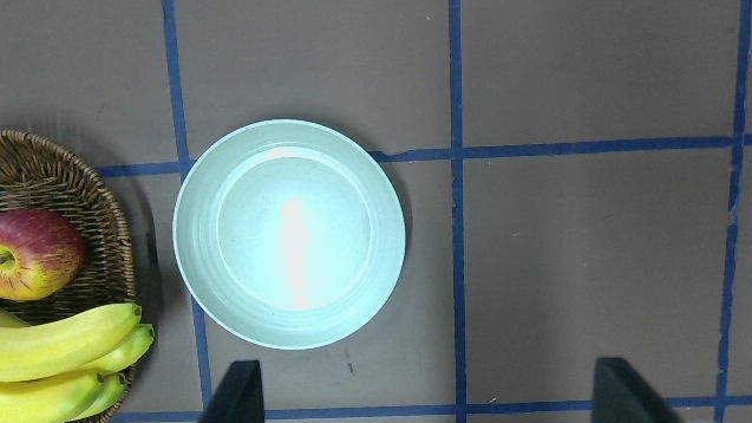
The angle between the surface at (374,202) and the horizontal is 23 degrees.
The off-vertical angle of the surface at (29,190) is 85 degrees.
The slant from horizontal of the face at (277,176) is 3 degrees.
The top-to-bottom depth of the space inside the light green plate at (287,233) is 0.02 m.
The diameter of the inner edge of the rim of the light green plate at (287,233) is 0.19 m.
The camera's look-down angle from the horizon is 82 degrees.
